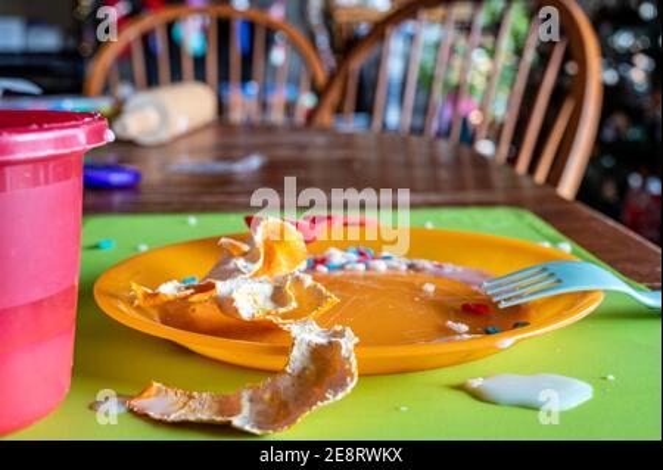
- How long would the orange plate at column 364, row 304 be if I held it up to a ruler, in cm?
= 25.2
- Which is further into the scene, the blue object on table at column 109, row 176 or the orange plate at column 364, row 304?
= blue object on table
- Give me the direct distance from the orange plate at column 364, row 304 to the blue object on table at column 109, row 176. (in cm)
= 36.7
